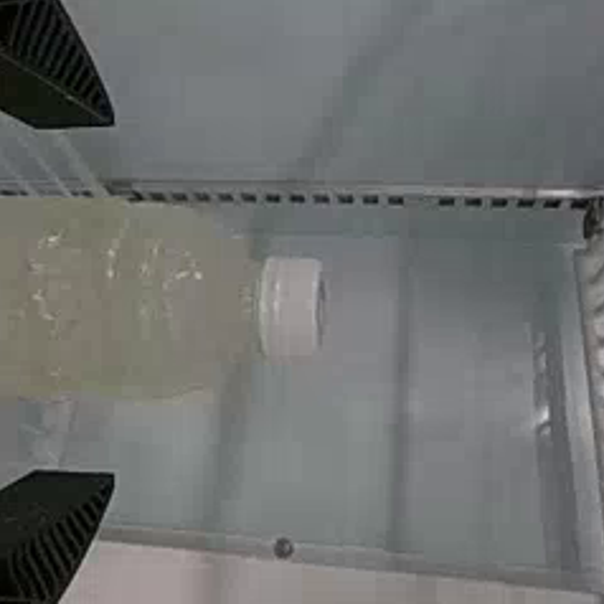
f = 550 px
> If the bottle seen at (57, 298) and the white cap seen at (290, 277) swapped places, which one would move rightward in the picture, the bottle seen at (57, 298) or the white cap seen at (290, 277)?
The bottle
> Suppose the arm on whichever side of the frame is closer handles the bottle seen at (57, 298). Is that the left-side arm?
Yes
